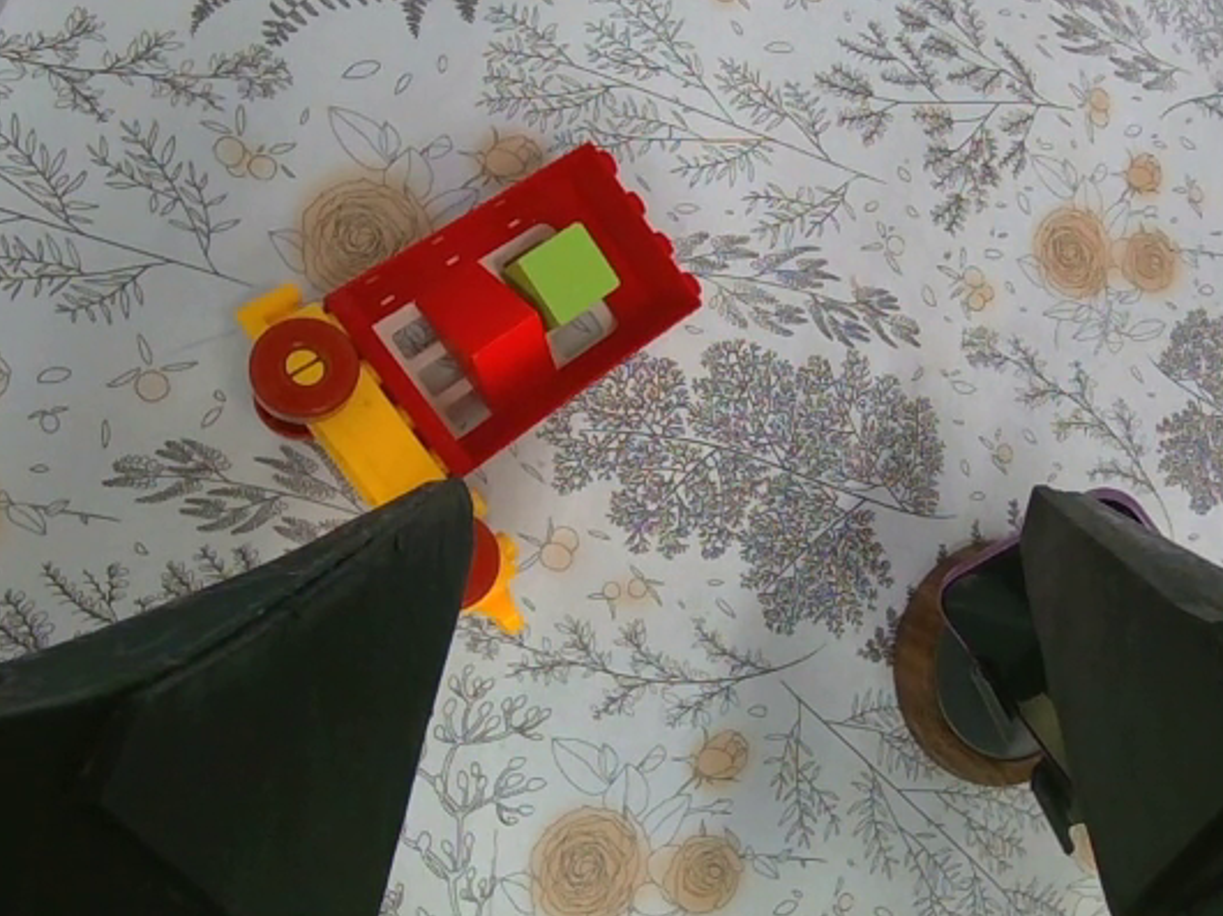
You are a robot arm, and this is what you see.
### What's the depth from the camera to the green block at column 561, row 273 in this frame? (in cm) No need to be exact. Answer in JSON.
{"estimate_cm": 31}

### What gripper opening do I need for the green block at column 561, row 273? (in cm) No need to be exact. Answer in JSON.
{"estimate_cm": 3}

